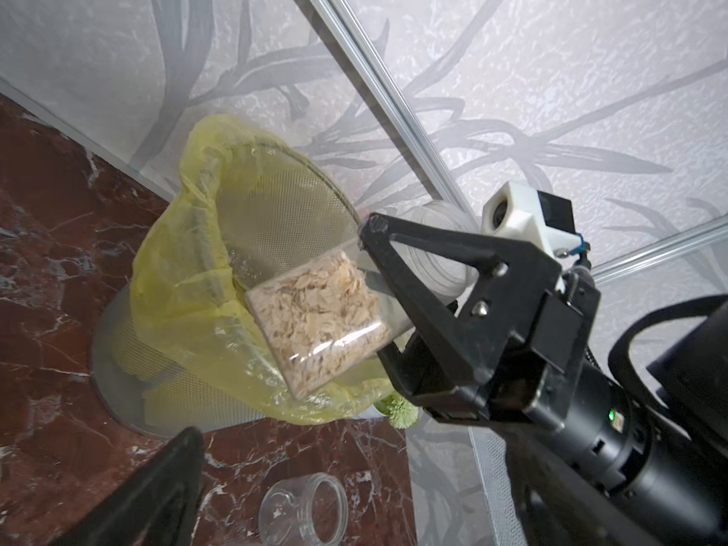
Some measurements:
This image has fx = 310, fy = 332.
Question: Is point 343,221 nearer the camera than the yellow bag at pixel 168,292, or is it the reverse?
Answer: yellow bag at pixel 168,292

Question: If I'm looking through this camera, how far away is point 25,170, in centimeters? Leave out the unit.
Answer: 36.7

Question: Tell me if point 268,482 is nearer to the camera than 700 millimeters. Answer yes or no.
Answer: Yes.

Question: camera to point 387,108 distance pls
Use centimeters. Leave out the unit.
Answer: 42.2

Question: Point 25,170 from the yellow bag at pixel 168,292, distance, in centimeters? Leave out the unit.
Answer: 37.0

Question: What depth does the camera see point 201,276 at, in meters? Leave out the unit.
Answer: 0.185

